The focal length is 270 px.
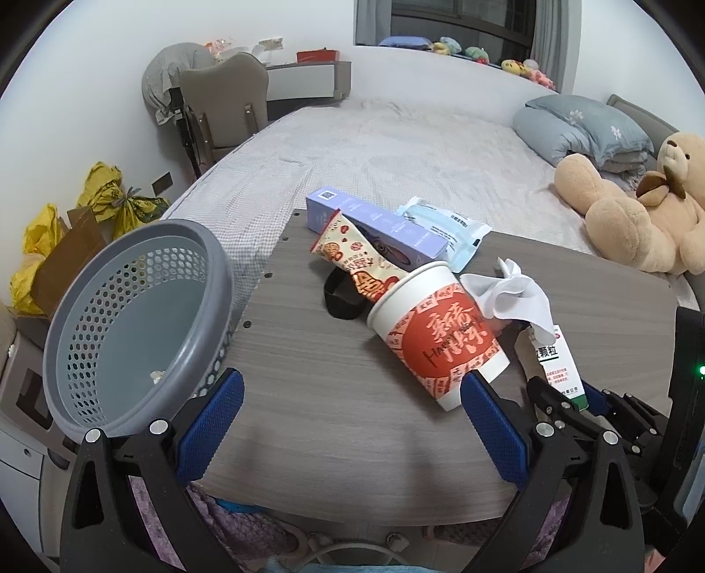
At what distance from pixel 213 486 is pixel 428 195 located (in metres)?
0.597

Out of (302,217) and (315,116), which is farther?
(315,116)

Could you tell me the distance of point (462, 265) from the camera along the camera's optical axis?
24.0cm

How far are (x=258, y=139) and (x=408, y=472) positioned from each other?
39.65 inches

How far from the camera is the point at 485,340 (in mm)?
145

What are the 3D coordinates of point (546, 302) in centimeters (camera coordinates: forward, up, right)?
(16.8, -0.6, 14.7)

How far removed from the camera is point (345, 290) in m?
0.233

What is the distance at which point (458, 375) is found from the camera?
0.140 meters

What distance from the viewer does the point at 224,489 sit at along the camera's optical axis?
128mm

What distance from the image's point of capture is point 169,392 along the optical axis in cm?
14.0

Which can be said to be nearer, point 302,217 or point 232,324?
point 232,324

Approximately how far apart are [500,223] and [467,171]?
10.35 inches

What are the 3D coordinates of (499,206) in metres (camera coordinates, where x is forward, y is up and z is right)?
(0.541, 0.206, 0.342)

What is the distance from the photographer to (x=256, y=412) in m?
0.167

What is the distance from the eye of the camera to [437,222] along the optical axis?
10.16 inches

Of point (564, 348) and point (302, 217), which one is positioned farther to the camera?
point (302, 217)

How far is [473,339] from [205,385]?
18.3 cm
